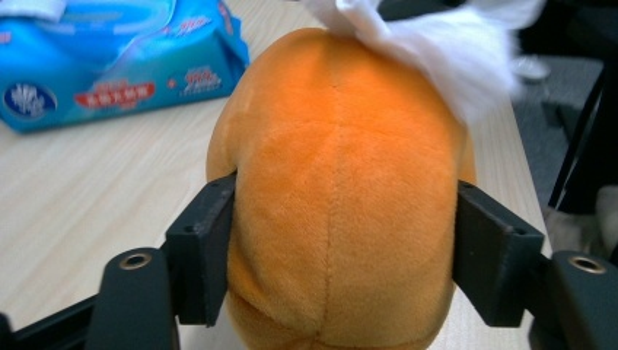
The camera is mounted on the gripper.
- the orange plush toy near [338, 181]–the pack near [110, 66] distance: 24.6 centimetres
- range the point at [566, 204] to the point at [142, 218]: 43.2 centimetres
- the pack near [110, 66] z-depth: 23.9 centimetres
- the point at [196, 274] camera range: 6.7 centimetres
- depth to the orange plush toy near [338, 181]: 7.0 centimetres
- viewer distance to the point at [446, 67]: 8.9 centimetres
